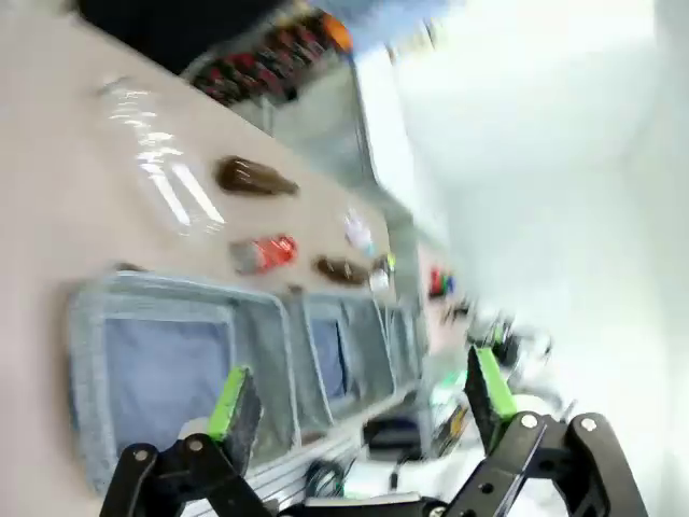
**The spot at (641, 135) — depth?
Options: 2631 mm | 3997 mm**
2631 mm

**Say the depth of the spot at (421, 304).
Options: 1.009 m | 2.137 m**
2.137 m

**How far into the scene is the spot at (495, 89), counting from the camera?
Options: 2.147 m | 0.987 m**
2.147 m

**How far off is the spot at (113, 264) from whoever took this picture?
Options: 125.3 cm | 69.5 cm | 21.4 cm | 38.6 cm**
38.6 cm

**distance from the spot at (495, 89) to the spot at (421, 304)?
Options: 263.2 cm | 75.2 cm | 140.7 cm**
140.7 cm

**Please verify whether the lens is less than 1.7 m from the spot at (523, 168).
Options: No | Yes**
No

